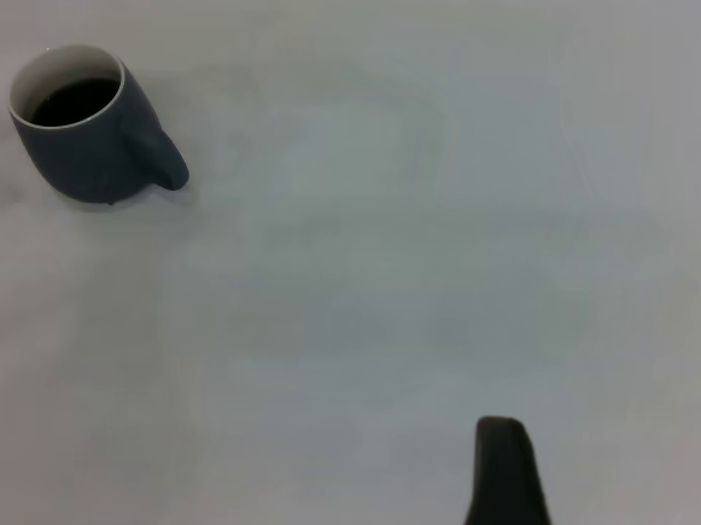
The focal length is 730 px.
[INFO] distance camera to the cup at pixel (87, 134): 0.498 m.
[INFO] the cup at pixel (87, 134) real width: 0.094 m.
